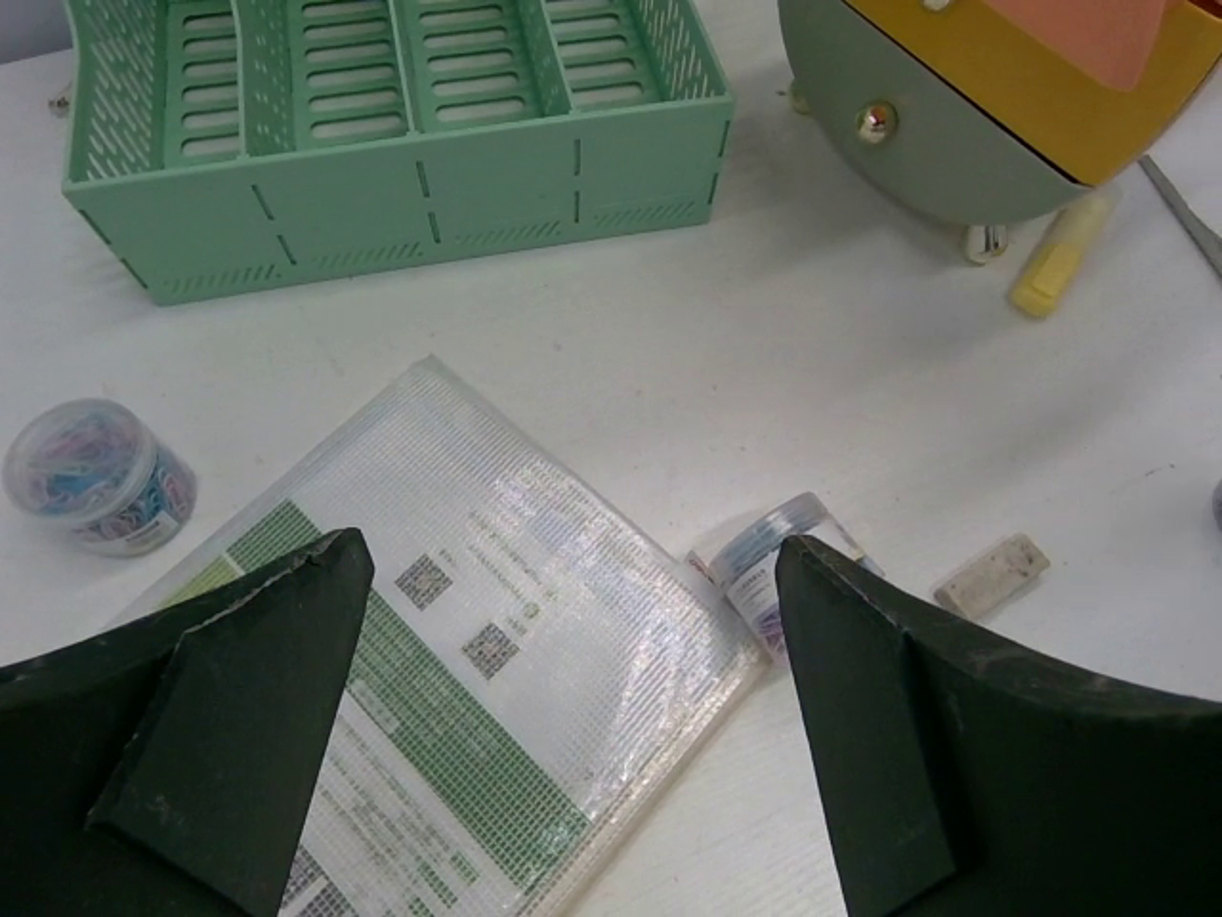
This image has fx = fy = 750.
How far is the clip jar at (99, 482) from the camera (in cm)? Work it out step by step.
True size: about 5.7 cm
Endpoints: (67, 533), (141, 419)
Size in the image = sqrt((141 - 67)^2 + (533 - 419)^2) = 136 px
Distance = focal length * true size / size in the image = 750 * 5.7 / 136 = 31.4 cm
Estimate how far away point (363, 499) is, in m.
0.373
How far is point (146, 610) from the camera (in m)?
0.348
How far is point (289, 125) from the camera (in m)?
0.461
